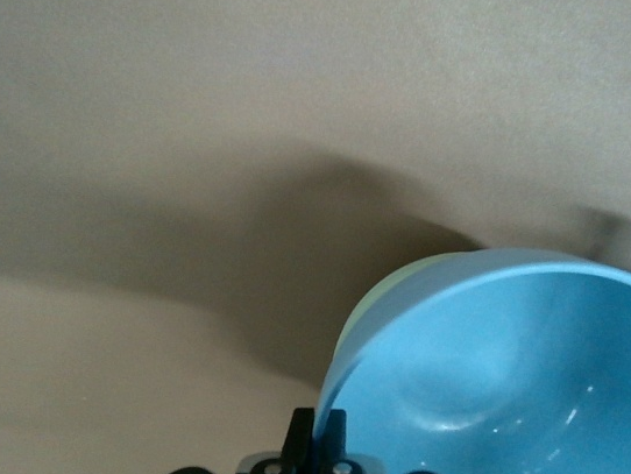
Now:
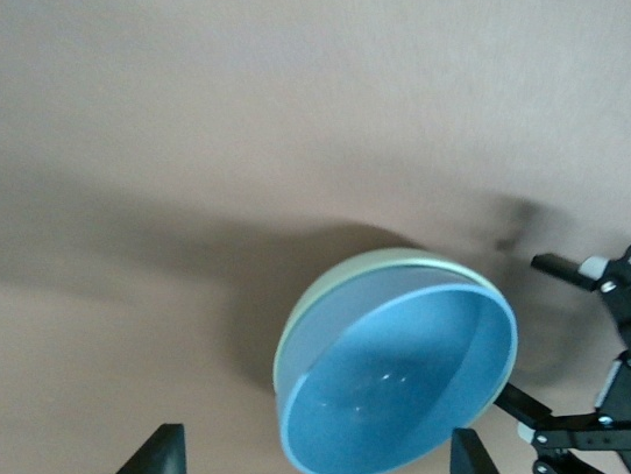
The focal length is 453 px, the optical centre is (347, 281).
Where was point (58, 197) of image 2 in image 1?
[93, 184]
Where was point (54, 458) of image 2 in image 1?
[76, 458]
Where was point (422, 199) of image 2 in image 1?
[494, 203]
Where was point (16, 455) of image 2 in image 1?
[38, 453]
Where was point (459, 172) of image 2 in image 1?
[540, 175]
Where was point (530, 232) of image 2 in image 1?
[611, 245]
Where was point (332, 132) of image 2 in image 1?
[402, 123]
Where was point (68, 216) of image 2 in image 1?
[102, 205]
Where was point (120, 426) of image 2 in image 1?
[147, 430]
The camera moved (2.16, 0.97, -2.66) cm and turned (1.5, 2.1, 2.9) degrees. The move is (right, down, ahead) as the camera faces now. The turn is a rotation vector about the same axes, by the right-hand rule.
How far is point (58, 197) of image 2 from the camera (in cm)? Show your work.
Match in image 1: (93, 184)
Lens distortion: small
Corrected for the turn = (93, 184) rotated by (-1.5, -2.1, -2.9) degrees = (68, 208)
Shift in y = 208 - 197 = 11 px
Pixels from centre = 208 - 281 = -73 px
Depth = (focal length × move down - pixels from centre × move ahead) / shift = (453 × 0.97 - (-73) × (-2.66)) / 11 = (439.41 - 194.18) / 11 = 245.23 / 11 = 22.3 cm
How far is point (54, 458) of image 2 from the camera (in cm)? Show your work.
Match in image 1: (76, 458)
Lens distortion: small
Corrected for the turn = (76, 458) rotated by (-1.5, -2.1, -2.9) degrees = (60, 491)
Shift in y = 491 - 458 = 33 px
Pixels from centre = 491 - 281 = 210 px
Depth = (focal length × move down - pixels from centre × move ahead) / shift = (453 × 0.97 - 210 × (-2.66)) / 33 = (439.41 - (-558.6)) / 33 = 998.01 / 33 = 30.2 cm
